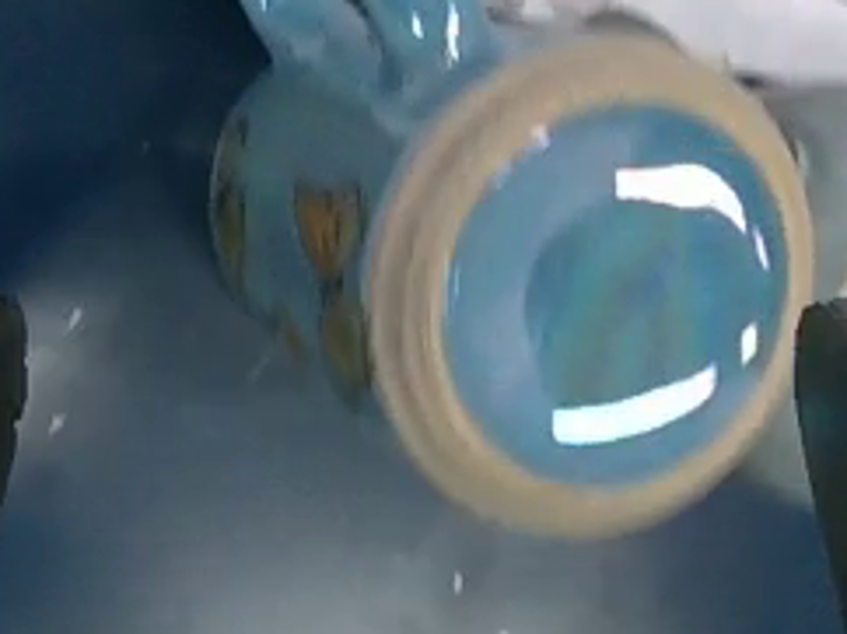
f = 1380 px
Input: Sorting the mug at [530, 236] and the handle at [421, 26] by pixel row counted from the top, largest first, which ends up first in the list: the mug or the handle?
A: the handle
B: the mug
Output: B
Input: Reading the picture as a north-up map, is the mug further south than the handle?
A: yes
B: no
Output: A
